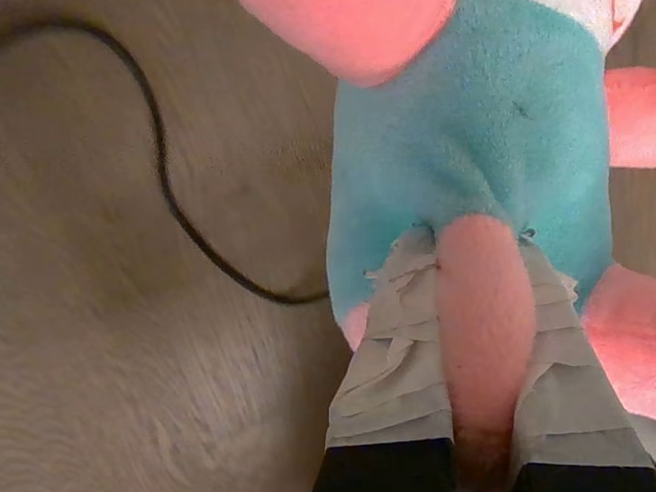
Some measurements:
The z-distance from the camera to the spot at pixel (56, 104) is 0.601 meters.
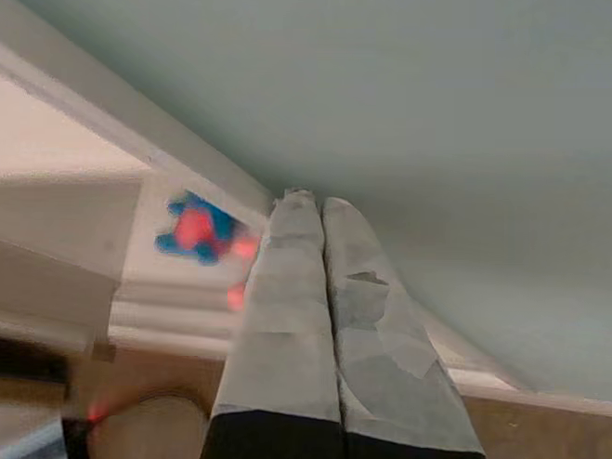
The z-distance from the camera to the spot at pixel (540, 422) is 0.771 meters.
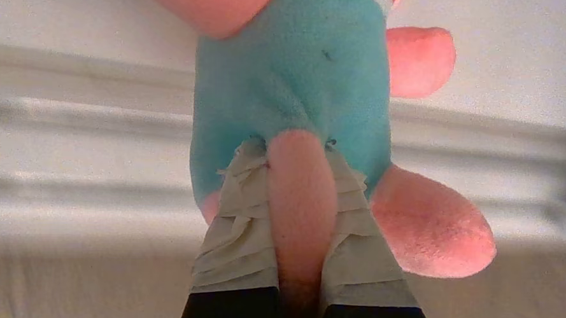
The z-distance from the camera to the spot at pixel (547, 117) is 0.422 meters.
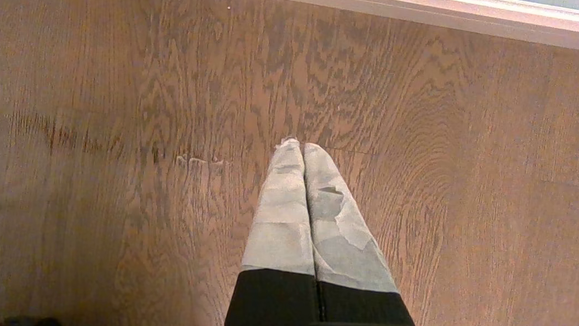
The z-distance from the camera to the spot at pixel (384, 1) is 0.545 meters.
